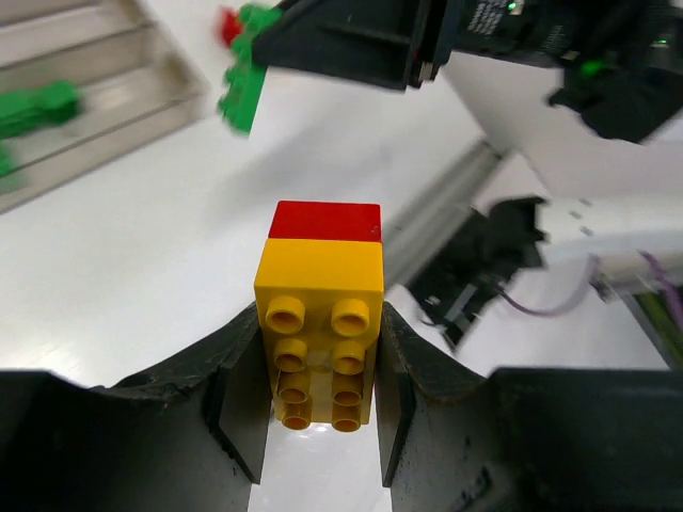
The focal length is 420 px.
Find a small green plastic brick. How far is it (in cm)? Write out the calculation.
Pixel: (58, 100)
Edge pixels: (42, 111), (78, 93)
Size in the image = sqrt((78 - 42)^2 + (111 - 93)^2) = 40 px
True size ≈ 3.4 cm
Depth = focal length * true size / size in the image = 420 * 3.4 / 40 = 35.7 cm
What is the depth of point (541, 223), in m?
0.46
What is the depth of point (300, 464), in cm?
41.3
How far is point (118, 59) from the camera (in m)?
0.42
